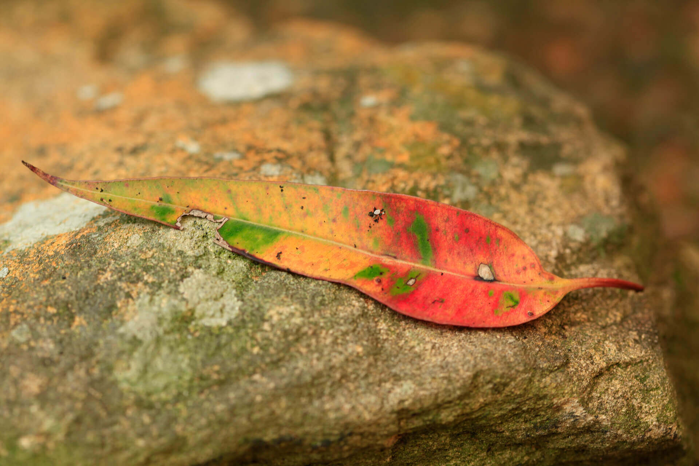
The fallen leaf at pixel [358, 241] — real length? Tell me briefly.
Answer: Roughly 120 mm.
